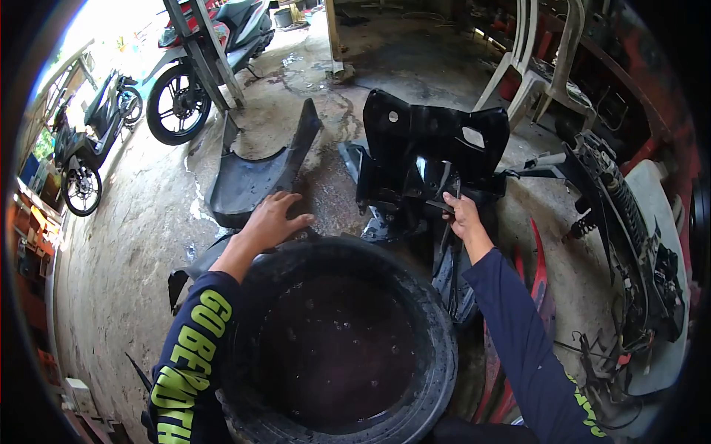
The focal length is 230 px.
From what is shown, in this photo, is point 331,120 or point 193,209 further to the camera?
point 331,120

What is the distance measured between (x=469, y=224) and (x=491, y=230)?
27.2cm

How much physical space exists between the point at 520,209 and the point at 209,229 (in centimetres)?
119.5

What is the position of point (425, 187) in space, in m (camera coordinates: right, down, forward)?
(0.159, -0.101, 0.531)

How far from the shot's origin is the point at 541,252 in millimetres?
571

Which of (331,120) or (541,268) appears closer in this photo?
(541,268)

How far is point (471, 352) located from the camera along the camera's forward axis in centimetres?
53.1

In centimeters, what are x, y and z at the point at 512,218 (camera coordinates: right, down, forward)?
(56.7, -4.0, 70.8)

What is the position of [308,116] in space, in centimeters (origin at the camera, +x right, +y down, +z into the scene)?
(-19.5, -43.5, 78.3)

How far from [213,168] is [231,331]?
0.807m

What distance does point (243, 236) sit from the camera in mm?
337

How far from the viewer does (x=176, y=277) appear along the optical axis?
0.480 meters

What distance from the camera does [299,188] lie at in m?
0.807

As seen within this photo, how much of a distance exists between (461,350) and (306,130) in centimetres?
90.0

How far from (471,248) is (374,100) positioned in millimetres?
439

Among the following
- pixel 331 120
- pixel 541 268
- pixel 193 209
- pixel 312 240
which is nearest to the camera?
pixel 312 240

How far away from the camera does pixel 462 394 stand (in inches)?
18.46

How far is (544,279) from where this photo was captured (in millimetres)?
524

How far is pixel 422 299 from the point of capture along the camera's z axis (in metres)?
0.410

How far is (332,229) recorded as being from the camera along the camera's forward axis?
2.339 ft

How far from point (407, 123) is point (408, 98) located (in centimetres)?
62.3

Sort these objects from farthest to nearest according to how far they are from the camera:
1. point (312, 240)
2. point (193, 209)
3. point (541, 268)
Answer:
point (193, 209) → point (541, 268) → point (312, 240)

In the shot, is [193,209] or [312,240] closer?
[312,240]
